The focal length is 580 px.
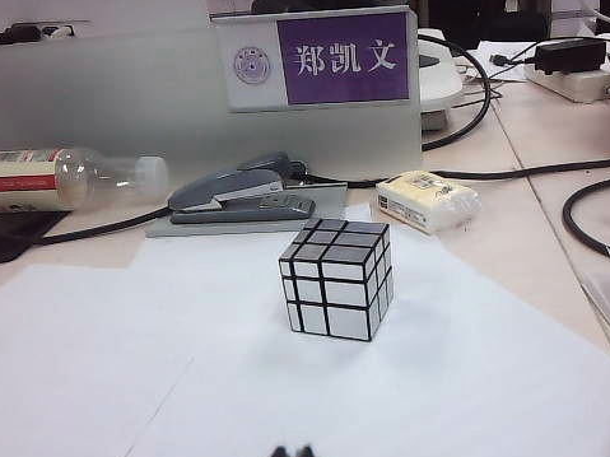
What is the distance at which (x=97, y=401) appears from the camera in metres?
0.356

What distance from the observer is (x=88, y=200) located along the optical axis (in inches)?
24.12

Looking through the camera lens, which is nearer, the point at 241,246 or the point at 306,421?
the point at 306,421

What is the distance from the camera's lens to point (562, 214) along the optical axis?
1.581ft

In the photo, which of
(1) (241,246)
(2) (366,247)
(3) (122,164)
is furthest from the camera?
(3) (122,164)

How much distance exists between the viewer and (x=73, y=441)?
1.082ft

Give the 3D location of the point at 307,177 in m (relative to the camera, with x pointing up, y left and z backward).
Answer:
(0.053, -0.003, -0.602)

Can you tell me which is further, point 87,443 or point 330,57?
point 330,57

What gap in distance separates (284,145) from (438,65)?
1.012 feet

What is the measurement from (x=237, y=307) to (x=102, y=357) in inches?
3.69

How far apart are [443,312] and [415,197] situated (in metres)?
0.132

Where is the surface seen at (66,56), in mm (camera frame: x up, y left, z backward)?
(171, 235, -597)

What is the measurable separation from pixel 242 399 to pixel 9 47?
462 mm

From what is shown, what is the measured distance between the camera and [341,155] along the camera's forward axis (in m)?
0.595

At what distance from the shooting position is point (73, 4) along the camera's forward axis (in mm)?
718

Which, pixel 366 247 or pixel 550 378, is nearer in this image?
pixel 550 378

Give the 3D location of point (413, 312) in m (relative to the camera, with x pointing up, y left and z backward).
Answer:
(-0.057, -0.073, -0.388)

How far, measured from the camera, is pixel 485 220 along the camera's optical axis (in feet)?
1.620

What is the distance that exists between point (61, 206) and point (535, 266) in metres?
0.461

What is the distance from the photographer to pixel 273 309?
0.415 metres

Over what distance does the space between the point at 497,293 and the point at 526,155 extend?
27.2 centimetres

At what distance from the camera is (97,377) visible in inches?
14.82

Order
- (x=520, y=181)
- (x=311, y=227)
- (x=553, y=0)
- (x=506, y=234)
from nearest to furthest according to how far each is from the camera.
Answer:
(x=311, y=227), (x=506, y=234), (x=520, y=181), (x=553, y=0)
